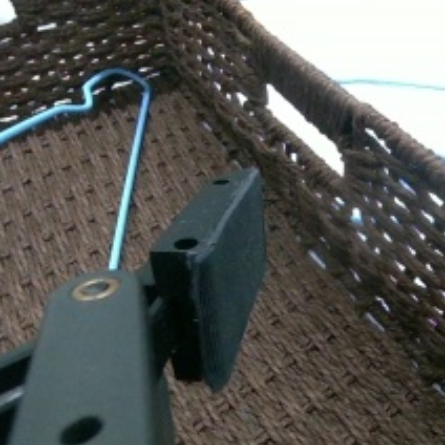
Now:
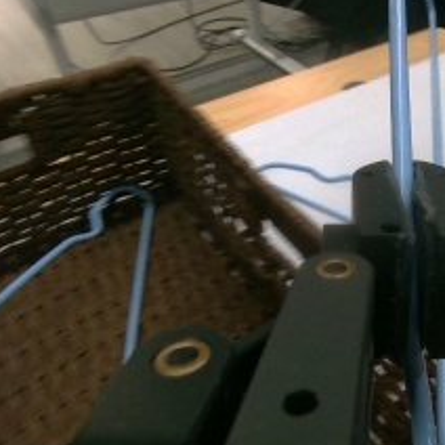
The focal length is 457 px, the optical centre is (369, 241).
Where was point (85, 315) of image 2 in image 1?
[74, 193]
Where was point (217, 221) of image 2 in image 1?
[218, 104]
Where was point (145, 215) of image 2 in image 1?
[143, 102]
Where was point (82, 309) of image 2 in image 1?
[73, 187]
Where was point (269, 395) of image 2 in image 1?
on the gripper
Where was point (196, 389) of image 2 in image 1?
on the gripper
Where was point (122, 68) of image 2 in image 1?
out of view
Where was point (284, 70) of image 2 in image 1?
hidden
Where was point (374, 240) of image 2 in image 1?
on the gripper
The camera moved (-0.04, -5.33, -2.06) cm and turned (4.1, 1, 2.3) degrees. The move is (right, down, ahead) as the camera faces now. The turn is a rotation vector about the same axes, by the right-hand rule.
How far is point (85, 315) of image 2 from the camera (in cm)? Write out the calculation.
Same point in image 1: (74, 193)
Lens distortion: small
Corrected for the turn = (74, 193) rotated by (-4.1, -1, -2.3) degrees = (63, 238)
Disparity in y = 238 - 315 = -77 px
Pixels from centre = 238 - 241 = -3 px
Depth = (focal length * move down - pixels from centre * move ahead) / disparity = (457 * (-5.33) - (-3) * (-2.06)) / (-77) = (-2435.81 - 6.18) / (-77) = -2441.99 / (-77) = 31.7 cm
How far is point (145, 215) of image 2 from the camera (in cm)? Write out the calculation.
Same point in image 1: (143, 102)
Lens distortion: small
Corrected for the turn = (143, 102) rotated by (-4.1, -1, -2.3) degrees = (133, 145)
Disparity in y = 145 - 215 = -70 px
Pixels from centre = 145 - 241 = -96 px
Depth = (focal length * move down - pixels from centre * move ahead) / disparity = (457 * (-5.33) - (-96) * (-2.06)) / (-70) = (-2435.81 - 197.76) / (-70) = -2633.57 / (-70) = 37.6 cm
